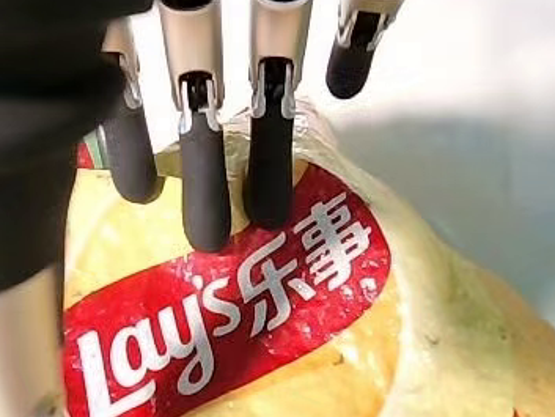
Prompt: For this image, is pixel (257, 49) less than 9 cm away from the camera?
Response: No

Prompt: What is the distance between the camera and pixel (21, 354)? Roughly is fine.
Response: It's about 6 cm away.

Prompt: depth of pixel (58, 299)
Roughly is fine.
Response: Around 6 cm.

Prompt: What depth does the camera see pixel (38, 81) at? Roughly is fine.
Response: Pixel (38, 81) sits about 4 cm away.

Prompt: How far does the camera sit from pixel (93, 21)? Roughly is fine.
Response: Estimated at 5 cm.

